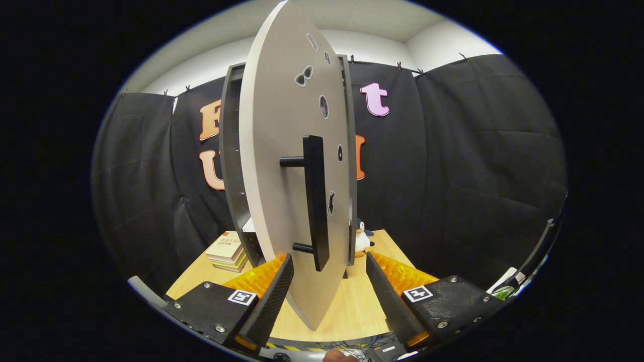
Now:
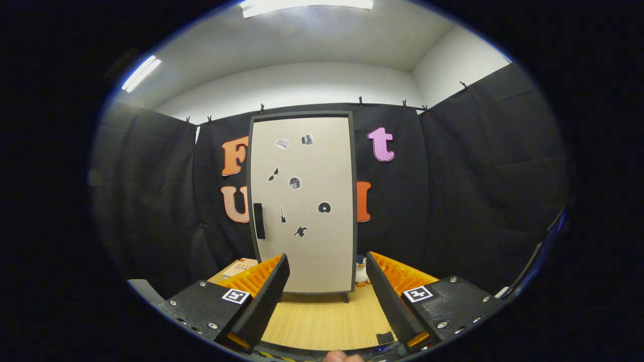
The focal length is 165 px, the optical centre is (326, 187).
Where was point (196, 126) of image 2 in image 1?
[174, 98]
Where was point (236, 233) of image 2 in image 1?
[219, 203]
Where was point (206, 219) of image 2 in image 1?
[186, 195]
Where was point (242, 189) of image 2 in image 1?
[220, 151]
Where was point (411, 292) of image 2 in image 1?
on the gripper
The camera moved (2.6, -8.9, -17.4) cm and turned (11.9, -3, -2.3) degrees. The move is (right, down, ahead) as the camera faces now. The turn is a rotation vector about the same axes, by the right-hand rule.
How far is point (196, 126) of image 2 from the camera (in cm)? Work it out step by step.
Match in image 1: (174, 98)
Lens distortion: too large to triangulate
Depth ≈ 106.3 cm
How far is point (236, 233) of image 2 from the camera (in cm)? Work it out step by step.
Match in image 1: (219, 203)
Lens distortion: too large to triangulate
Depth ≈ 102.0 cm
